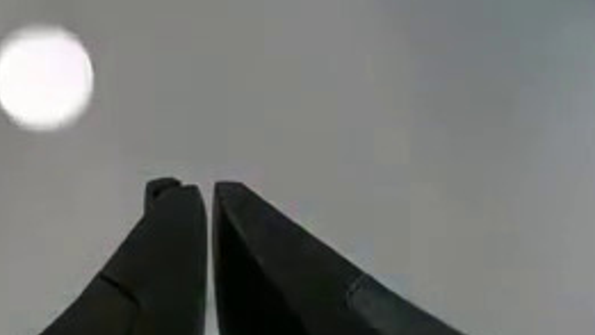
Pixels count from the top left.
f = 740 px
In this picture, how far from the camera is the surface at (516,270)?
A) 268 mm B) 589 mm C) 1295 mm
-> A
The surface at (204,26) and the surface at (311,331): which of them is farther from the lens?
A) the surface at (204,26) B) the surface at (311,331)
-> A
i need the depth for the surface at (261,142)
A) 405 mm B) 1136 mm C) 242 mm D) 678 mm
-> C
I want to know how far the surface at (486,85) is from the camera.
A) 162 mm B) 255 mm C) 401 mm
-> B
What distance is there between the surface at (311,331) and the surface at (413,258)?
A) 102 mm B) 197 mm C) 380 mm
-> B
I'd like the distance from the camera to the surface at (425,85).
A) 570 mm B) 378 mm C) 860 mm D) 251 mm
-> D
